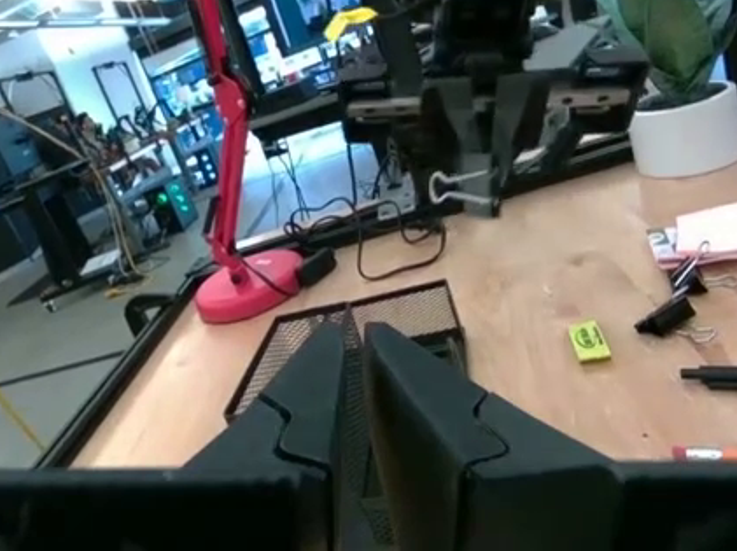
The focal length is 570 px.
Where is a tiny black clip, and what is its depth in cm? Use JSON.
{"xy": [667, 317], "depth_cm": 36.9}
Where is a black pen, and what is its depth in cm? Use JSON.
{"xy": [722, 376], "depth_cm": 31.1}
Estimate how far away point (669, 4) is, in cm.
50.1
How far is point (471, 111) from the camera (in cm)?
33.2
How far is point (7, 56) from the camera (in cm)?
494.7
